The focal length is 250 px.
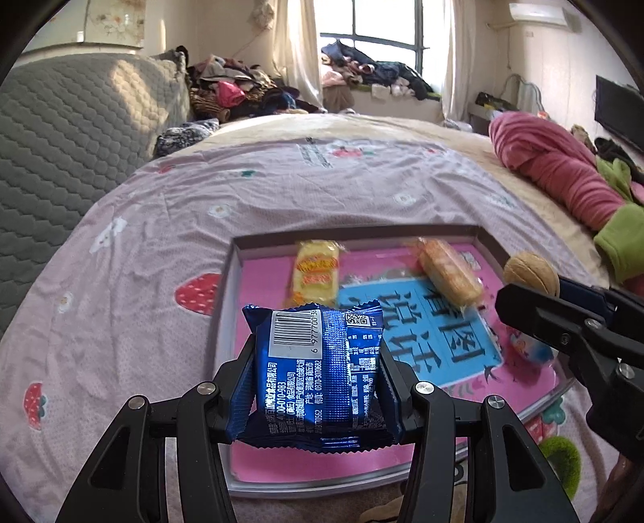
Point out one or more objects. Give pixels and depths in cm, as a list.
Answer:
- tray (488, 241): 25.7 cm
- blue snack packet (322, 369): 9.3 cm

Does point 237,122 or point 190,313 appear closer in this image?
point 190,313

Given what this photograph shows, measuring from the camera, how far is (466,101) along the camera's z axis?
197.8 centimetres

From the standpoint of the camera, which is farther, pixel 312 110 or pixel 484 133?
pixel 484 133

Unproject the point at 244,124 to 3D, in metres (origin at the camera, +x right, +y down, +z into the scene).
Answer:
(-0.379, -0.780, 1.071)

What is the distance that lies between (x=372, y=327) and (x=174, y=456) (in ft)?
0.53

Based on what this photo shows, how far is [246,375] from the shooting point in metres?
0.09

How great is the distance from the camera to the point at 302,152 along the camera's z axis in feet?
1.74

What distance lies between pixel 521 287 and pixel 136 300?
315 millimetres

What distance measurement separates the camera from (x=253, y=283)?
236 mm

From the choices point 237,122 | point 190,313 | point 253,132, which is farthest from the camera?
point 237,122

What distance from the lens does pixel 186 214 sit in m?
0.33

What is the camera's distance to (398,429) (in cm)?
6.5

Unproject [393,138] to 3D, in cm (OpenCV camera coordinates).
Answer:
(26.1, -47.5, 73.6)

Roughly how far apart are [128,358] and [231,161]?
1.532ft

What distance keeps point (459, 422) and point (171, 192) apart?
51.2 cm

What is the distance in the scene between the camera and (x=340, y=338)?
0.10 meters

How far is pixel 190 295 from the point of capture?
0.741 feet
